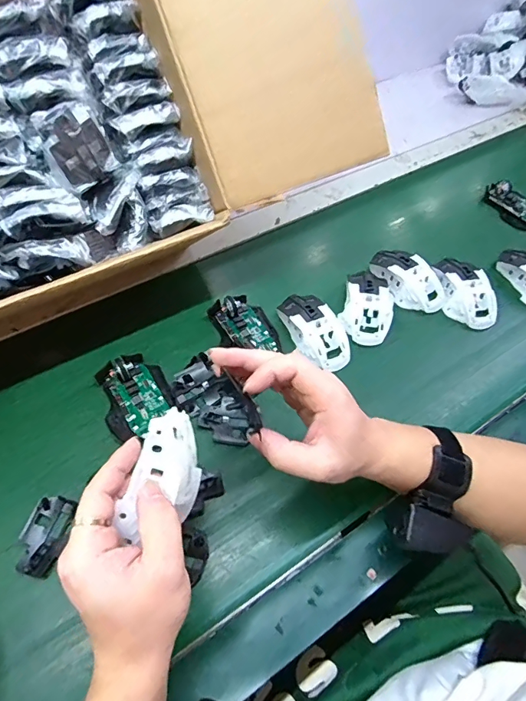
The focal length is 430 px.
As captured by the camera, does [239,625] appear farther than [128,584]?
Yes

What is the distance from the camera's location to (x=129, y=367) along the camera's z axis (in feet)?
1.580

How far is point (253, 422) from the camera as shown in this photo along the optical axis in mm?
461

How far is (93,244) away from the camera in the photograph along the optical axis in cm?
49.4

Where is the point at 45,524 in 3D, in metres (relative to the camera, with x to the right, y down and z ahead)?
(-0.201, 0.160, 0.398)

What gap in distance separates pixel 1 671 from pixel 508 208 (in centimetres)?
83.9

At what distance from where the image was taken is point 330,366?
0.509 metres

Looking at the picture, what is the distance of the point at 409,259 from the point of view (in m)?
0.570

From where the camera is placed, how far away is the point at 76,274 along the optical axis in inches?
16.51

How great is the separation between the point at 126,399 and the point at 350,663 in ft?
1.184

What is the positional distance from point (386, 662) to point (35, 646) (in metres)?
0.330

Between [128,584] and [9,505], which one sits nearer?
[128,584]

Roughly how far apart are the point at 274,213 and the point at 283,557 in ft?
1.614

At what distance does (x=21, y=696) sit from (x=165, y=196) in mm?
471

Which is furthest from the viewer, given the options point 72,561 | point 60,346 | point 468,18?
point 468,18

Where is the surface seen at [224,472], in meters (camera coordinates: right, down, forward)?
(-0.039, 0.123, 0.434)

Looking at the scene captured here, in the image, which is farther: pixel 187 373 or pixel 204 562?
pixel 187 373

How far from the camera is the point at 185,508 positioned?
1.033ft

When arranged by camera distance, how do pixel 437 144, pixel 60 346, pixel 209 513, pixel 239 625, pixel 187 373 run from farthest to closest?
pixel 437 144 > pixel 60 346 > pixel 187 373 > pixel 209 513 > pixel 239 625

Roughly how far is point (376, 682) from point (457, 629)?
10.7cm

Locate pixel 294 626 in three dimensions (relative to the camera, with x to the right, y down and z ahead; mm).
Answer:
(26, 234, 364)

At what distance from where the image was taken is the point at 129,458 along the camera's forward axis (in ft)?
0.986

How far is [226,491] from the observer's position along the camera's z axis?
426 millimetres
